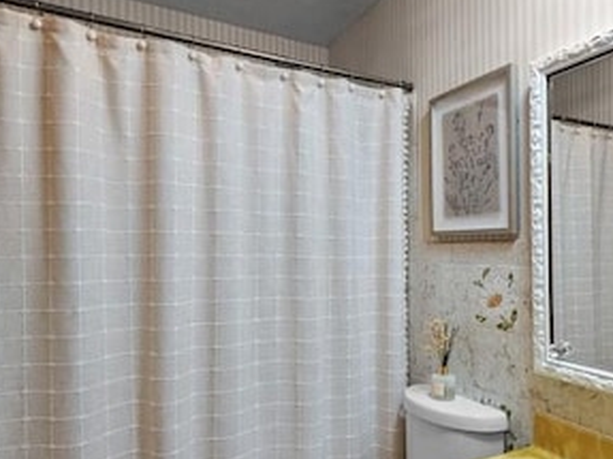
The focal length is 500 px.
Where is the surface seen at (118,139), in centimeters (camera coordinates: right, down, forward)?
(-49, -23, 150)

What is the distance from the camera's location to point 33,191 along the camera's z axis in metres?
1.39

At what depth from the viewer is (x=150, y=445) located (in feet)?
4.76

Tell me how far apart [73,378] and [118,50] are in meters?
0.88

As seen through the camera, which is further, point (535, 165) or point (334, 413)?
point (334, 413)

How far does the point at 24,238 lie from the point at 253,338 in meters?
0.65

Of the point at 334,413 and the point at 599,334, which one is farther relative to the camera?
the point at 334,413

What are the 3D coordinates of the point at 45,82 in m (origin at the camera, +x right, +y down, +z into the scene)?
(-0.63, -0.36, 1.43)

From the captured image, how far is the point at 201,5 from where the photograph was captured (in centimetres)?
225

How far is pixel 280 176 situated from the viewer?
1653 mm

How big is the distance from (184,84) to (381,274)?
0.86m

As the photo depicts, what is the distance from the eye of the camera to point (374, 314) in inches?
68.6

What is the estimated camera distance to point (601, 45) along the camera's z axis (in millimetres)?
1080

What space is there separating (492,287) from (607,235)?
0.40m

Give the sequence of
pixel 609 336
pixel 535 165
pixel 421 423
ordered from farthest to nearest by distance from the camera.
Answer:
pixel 421 423 → pixel 535 165 → pixel 609 336

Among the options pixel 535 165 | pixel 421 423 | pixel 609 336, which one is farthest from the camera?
pixel 421 423

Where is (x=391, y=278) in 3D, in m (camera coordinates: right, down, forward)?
(0.32, 0.19, 1.76)

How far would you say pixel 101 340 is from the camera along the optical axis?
1.41 m

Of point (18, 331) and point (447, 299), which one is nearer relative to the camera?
point (18, 331)

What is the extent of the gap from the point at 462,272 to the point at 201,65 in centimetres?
100

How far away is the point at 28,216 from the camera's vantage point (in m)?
1.38

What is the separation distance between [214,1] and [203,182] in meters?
1.02

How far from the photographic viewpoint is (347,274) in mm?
1699
